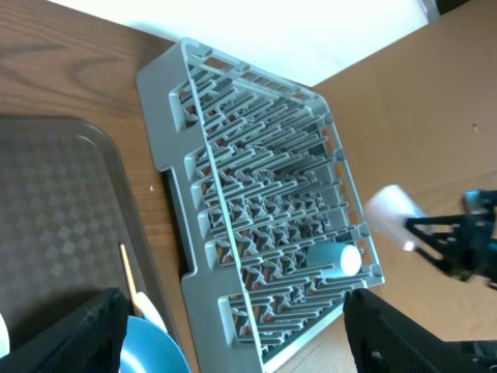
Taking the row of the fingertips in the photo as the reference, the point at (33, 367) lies below it.
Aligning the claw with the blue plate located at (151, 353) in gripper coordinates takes 0.094 metres to the left and 0.249 metres down.
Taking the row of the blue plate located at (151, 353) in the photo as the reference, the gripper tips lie above it.
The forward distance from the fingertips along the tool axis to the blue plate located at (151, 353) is 0.175 metres.
